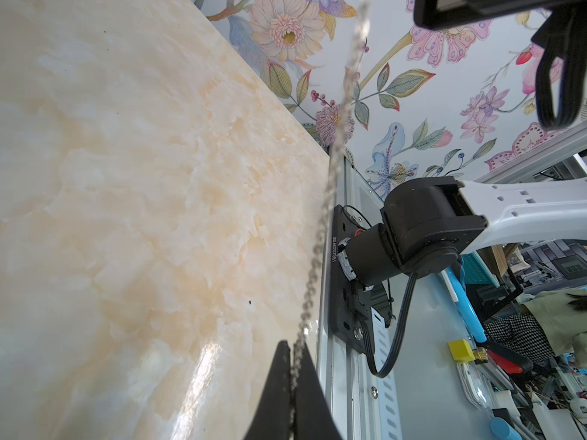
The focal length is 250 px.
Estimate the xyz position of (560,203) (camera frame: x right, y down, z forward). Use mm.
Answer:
(257, -15, 239)

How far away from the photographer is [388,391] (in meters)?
0.280

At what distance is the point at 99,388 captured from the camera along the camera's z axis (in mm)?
118

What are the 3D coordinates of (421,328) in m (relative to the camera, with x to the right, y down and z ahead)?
(0.223, 0.177, 0.437)

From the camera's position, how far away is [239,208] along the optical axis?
0.797 ft

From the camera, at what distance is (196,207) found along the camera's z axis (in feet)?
0.679

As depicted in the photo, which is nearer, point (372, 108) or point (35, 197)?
point (35, 197)

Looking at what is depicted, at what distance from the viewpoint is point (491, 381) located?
1.871ft

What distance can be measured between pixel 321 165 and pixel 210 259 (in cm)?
30.9

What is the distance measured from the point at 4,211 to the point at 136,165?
0.248 ft

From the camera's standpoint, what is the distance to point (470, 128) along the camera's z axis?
1.680 feet

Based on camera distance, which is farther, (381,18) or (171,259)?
(381,18)

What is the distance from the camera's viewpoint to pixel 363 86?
493 millimetres

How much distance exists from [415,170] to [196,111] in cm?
50.7

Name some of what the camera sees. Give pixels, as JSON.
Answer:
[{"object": "thin silver necklace", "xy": [319, 236]}]

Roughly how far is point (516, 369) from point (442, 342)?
258 mm

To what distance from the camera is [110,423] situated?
0.379 ft

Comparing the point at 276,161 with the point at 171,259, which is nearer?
the point at 171,259
